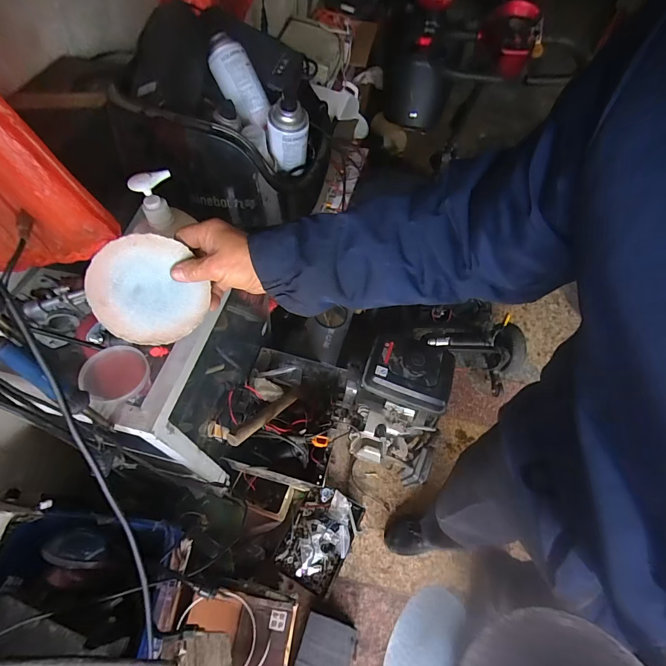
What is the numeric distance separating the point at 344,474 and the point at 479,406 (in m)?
0.602

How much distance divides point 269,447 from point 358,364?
0.399 meters

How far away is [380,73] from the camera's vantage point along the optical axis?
7.237 feet

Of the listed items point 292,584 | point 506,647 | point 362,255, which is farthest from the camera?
point 292,584

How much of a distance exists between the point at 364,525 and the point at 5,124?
3.910 ft

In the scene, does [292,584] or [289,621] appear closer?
[289,621]

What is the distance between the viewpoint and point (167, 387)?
1.579ft

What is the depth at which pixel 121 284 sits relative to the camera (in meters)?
0.367

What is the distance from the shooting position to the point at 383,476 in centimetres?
120.0

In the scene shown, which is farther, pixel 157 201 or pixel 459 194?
pixel 157 201

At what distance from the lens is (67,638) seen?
42.4cm

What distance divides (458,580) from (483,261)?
3.856ft

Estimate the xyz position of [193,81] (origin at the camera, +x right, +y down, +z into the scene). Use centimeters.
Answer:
(-21.3, -38.6, 54.3)

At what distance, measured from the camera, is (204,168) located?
0.557m

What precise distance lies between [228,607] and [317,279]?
673 millimetres

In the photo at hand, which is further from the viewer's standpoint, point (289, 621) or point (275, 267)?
point (289, 621)

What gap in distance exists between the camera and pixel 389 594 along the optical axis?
1.035m

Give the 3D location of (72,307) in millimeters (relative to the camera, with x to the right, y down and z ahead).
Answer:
(-348, -34, 474)

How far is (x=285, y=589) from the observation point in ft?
3.235

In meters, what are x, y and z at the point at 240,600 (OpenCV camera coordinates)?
(-0.173, 0.501, 0.664)

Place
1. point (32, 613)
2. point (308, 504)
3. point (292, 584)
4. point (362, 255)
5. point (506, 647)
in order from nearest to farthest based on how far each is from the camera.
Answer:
1. point (506, 647)
2. point (362, 255)
3. point (32, 613)
4. point (292, 584)
5. point (308, 504)

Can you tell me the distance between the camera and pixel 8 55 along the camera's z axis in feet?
1.690

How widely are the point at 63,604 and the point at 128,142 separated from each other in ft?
2.055
